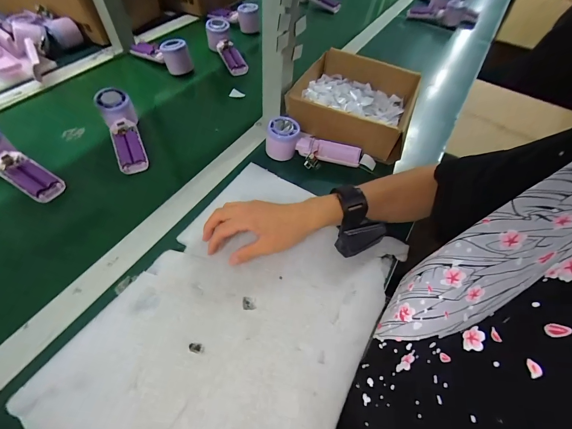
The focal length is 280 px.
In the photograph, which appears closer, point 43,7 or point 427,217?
point 427,217

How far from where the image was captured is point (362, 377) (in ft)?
0.904

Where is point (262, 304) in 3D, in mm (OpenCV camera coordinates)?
(-29, 111, 347)

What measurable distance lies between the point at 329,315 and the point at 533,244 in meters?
0.212

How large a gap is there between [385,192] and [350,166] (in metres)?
0.105

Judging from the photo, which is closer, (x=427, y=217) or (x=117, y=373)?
(x=117, y=373)

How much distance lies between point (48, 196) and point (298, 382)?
0.441 meters

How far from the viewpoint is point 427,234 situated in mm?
419

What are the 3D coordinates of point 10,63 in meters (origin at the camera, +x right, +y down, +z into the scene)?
(-0.547, -0.299, 0.554)

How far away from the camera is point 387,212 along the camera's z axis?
1.330 ft

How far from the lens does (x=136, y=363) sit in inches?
11.56

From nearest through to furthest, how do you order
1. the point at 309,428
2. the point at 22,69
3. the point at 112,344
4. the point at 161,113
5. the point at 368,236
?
the point at 309,428, the point at 112,344, the point at 368,236, the point at 22,69, the point at 161,113

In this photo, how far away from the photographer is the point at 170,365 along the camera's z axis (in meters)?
0.298

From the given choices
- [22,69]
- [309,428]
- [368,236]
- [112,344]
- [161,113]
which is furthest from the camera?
[161,113]

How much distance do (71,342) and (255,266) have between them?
0.218 metres

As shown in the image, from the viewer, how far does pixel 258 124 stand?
0.542 m

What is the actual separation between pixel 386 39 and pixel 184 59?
2.021ft

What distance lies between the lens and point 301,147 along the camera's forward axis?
0.483 metres

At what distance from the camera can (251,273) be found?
1.206 feet

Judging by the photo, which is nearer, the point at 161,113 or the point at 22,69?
the point at 22,69

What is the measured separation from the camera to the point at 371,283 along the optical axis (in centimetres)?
36.3

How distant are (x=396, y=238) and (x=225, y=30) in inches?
24.05

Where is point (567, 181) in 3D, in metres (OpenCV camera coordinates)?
(0.207, -0.024, 0.205)
